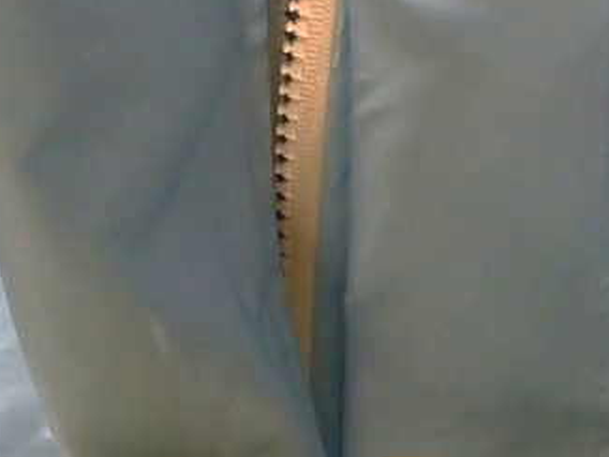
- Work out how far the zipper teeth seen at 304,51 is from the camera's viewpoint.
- 11.8 cm
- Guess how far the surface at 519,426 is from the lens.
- 11.5 cm
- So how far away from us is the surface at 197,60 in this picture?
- 11.5 cm
